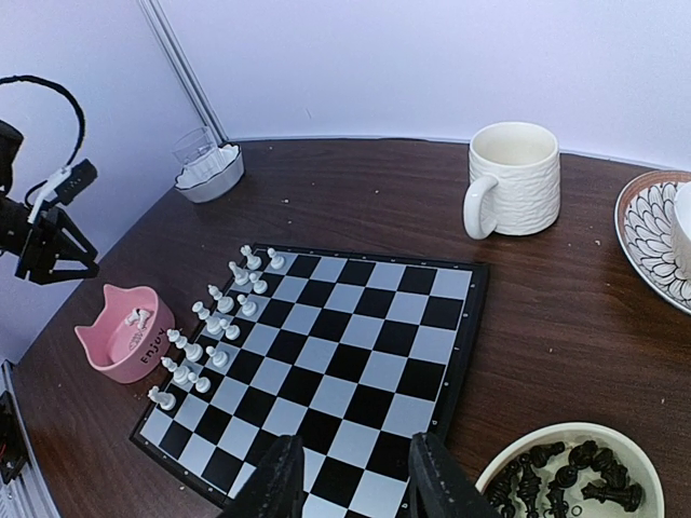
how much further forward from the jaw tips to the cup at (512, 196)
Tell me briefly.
Close to 25.3 cm.

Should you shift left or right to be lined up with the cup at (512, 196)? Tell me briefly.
Right, I think.

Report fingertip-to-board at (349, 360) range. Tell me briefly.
I estimate 20.7 cm.

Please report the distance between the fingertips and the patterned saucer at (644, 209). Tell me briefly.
It measures 38.0 cm.

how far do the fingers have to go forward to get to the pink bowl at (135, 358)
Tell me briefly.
21.0 cm or so.

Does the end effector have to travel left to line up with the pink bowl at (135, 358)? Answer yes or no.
yes

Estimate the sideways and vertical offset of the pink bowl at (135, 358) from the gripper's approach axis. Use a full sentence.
Move the gripper 24.2 cm to the left and 15.7 cm down.

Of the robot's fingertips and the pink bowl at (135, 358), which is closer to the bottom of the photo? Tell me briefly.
The robot's fingertips are nearer the bottom of the photo than the pink bowl at (135, 358).

